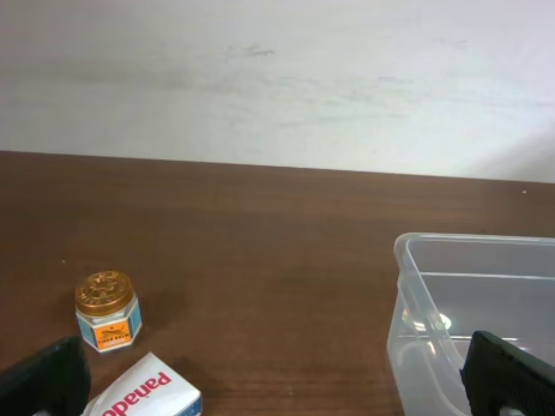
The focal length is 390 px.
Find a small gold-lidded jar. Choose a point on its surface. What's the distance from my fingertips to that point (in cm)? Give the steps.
Where the fingertips would meet: pixel (276, 354), depth ≈ 9.5 cm
Small gold-lidded jar: pixel (104, 294), depth ≈ 27.6 cm
Ahead = object depth - fingertip depth = 27.6 - 9.5 = 18.1 cm
Right of the fingertips ≈ -12.4 cm
Down from the fingertips ≈ 2.1 cm
Distance = √(ahead² + right² + down²) = √(18.1² + (-12.4)² + 2.1²) = 22.0 cm
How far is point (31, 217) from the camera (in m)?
0.449
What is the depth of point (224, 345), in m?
0.307
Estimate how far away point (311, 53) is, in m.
0.551
